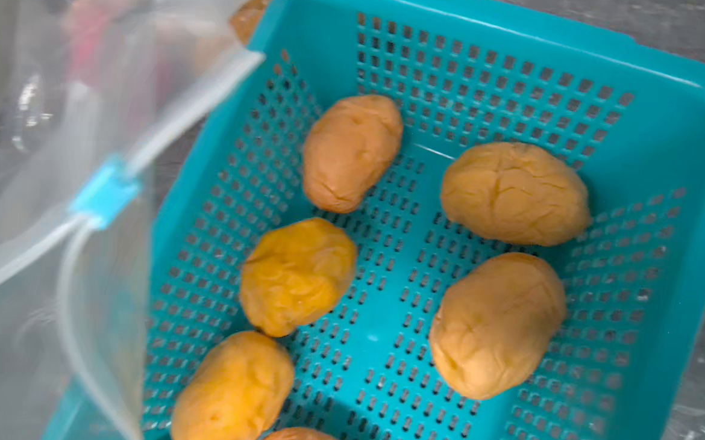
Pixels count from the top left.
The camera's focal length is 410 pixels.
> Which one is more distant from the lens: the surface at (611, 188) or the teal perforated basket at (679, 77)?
It would be the surface at (611, 188).
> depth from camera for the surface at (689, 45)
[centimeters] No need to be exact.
The surface at (689, 45) sits about 34 centimeters away.
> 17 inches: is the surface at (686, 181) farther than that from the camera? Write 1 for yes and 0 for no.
0
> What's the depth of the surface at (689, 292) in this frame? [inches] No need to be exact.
It's roughly 7 inches from the lens.
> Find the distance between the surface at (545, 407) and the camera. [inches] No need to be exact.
The depth is 9 inches.
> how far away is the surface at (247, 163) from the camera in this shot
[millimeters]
I'd estimate 264 millimeters.
